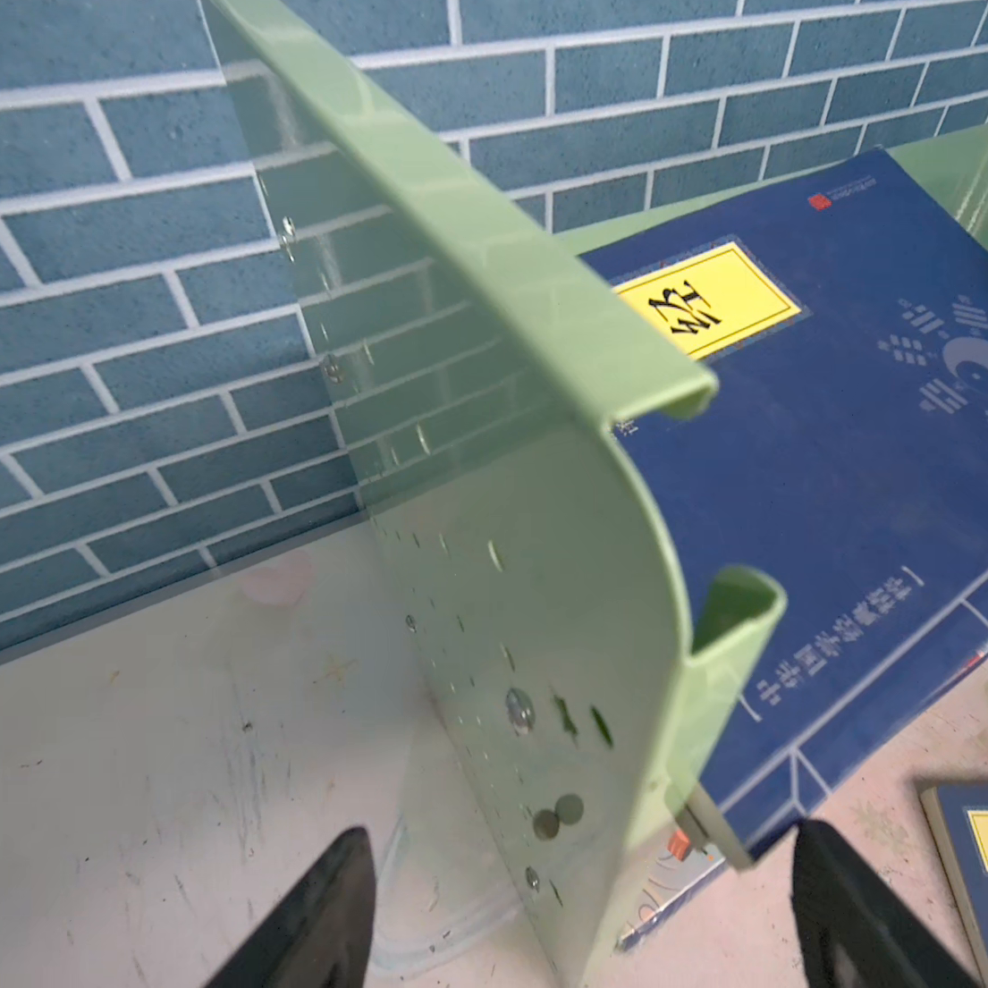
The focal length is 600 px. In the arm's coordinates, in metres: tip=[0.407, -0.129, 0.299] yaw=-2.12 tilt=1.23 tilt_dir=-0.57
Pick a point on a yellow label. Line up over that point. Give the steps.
Yellow label: pixel (707, 300)
Where the gripper would land: (575, 851)
Offset right in the picture ≈ 0.036 m
Offset up in the picture ≈ 0.122 m
Picture right, in the arm's axes = (cos(yaw), sin(yaw)) = (cos(-2.12), sin(-2.12)) = (-0.522, -0.853)
Picture up, in the arm's axes = (-sin(yaw), cos(yaw)) = (0.853, -0.522)
Move = offset right × picture right + offset up × picture up = 0.036 × (-0.522, -0.853) + 0.122 × (0.853, -0.522) = (0.085, -0.094) m
Goal = tip + move = (0.407, -0.129) + (0.085, -0.094) = (0.492, -0.223) m
Length of the move = √(0.085² + (-0.094)²) = 0.127 m
Lined up to begin with (within 0.02 m)? 0.127 ≥ 0.02, so no
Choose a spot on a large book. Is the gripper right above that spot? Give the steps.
Large book: pixel (928, 438)
Where the gripper would land: (575, 851)
Offset right in the picture ≈ 0.084 m
Offset up in the picture ≈ 0.078 m
Picture right, in the arm's axes = (cos(yaw), sin(yaw)) = (cos(-2.12), sin(-2.12)) = (-0.522, -0.853)
Picture up, in the arm's axes = (-sin(yaw), cos(yaw)) = (0.853, -0.522)
Move = offset right × picture right + offset up × picture up = 0.084 × (-0.522, -0.853) + 0.078 × (0.853, -0.522) = (0.023, -0.112) m
Goal = tip + move = (0.407, -0.129) + (0.023, -0.112) = (0.430, -0.241) m
Length of the move = √(0.023² + (-0.112)²) = 0.114 m
Lined up (within 0.02 m)? 0.114 ≥ 0.02, so no
